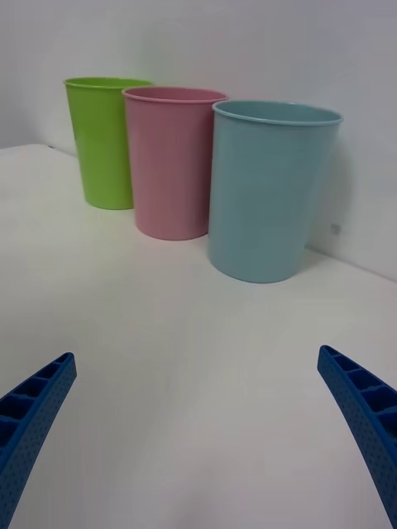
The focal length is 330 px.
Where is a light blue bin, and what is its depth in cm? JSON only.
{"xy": [270, 195], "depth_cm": 39.9}
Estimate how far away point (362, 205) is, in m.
0.485
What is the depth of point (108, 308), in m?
0.415
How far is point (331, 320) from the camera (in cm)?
41.8
